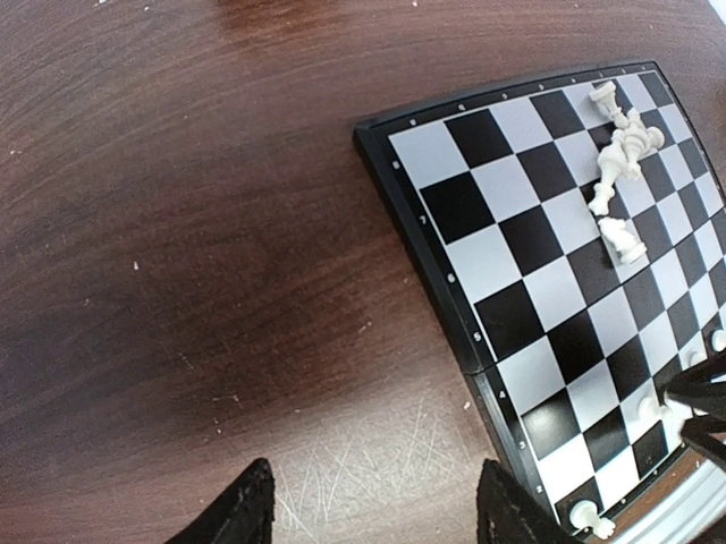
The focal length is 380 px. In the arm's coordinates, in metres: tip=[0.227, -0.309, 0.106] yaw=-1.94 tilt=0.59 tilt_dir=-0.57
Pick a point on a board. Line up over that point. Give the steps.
Board: pixel (565, 334)
Spot straight below the gripper: (352, 415)
Error right in the image ≈ 0.112 m
Error up in the image ≈ 0.039 m
Image right, in the arm's axes = (cos(yaw), sin(yaw)) = (cos(-1.94), sin(-1.94)) = (-0.361, -0.933)
Image up, in the arm's axes = (-sin(yaw), cos(yaw)) = (0.933, -0.361)
Move = error right · image right + error up · image up = 0.112 · (-0.361, -0.933) + 0.039 · (0.933, -0.361) = (-0.004, -0.119) m
New position = tip + move = (0.227, -0.309) + (-0.004, -0.119) = (0.223, -0.428) m
Distance to move = √((-0.004)² + (-0.119)²) = 0.119 m
Lined up to begin with (within 0.02 m)? 0.119 ≥ 0.02, so no
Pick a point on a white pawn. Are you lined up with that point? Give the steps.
White pawn: pixel (583, 515)
Spot straight below the gripper: (352, 415)
Error right in the image ≈ 0.129 m
Error up in the image ≈ -0.068 m
Image right, in the arm's axes = (cos(yaw), sin(yaw)) = (cos(-1.94), sin(-1.94)) = (-0.361, -0.933)
Image up, in the arm's axes = (-sin(yaw), cos(yaw)) = (0.933, -0.361)
Move = error right · image right + error up · image up = 0.129 · (-0.361, -0.933) + (-0.068) · (0.933, -0.361) = (-0.110, -0.096) m
New position = tip + move = (0.227, -0.309) + (-0.110, -0.096) = (0.117, -0.405) m
Distance to move = √((-0.110)² + (-0.096)²) = 0.146 m
Lined up (within 0.02 m)? 0.146 ≥ 0.02, so no
